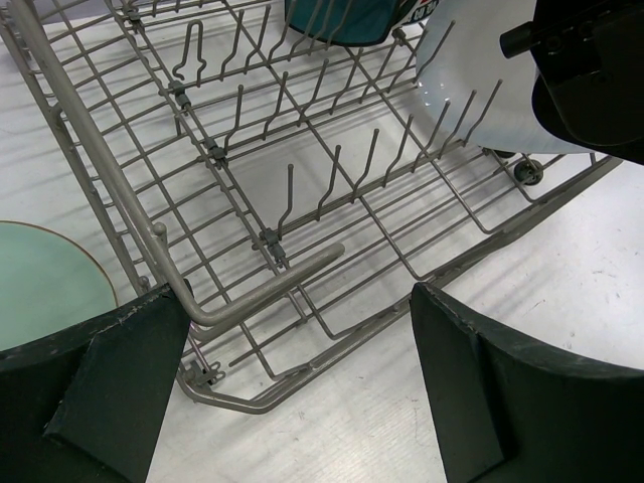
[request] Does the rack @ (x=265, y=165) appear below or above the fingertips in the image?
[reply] Above
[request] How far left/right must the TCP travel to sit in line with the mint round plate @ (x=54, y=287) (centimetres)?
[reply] 21.8 cm to the left
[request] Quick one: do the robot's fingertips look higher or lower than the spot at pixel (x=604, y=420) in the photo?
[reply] Higher
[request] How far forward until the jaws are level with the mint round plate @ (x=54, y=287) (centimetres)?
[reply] About 10.1 cm
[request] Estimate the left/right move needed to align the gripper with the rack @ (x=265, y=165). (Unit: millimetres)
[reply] 50 mm to the left
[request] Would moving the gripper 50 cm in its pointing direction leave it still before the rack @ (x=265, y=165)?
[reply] No
